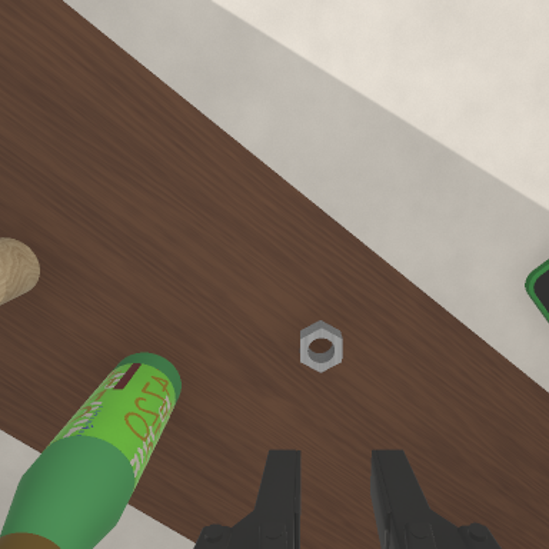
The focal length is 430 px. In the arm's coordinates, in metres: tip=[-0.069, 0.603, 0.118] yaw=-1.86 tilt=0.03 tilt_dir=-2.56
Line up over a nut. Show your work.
Nut: at (320, 358)
Going straight down, the gripper lands at: (317, 337)
Offset right in the image ≈ 0.002 m
Offset up in the image ≈ -0.017 m
Image right, in the arm's axes = (cos(yaw), sin(yaw)) = (cos(-1.86), sin(-1.86)) = (-0.285, -0.958)
Image up, in the arm's axes = (-sin(yaw), cos(yaw)) = (0.958, -0.285)
Move = offset right * image right + offset up * image up = 0.002 * (-0.285, -0.958) + (-0.017) * (0.958, -0.285) = (-0.017, 0.003) m
Target = tip + move = (-0.069, 0.603) + (-0.017, 0.003) = (-0.086, 0.606) m
Distance to move = sqrt((-0.017)^2 + 0.003^2) = 0.017 m
Lined up already (within 0.02 m)? 0.017 < 0.02, so yes
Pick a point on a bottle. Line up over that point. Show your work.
Bottle: at (93, 461)
Going straight down, the gripper lands at: (317, 337)
Offset right in the image ≈ -0.099 m
Offset up in the image ≈ -0.019 m
Image right, in the arm's axes = (cos(yaw), sin(yaw)) = (cos(-1.86), sin(-1.86)) = (-0.285, -0.958)
Image up, in the arm's axes = (-sin(yaw), cos(yaw)) = (0.958, -0.285)
Move = offset right * image right + offset up * image up = -0.099 * (-0.285, -0.958) + (-0.019) * (0.958, -0.285) = (0.010, 0.100) m
Target = tip + move = (-0.069, 0.603) + (0.010, 0.100) = (-0.059, 0.703) m
Distance to move = sqrt(0.010^2 + 0.100^2) = 0.100 m
Lined up already (within 0.02 m)? 0.100 >= 0.02, so no
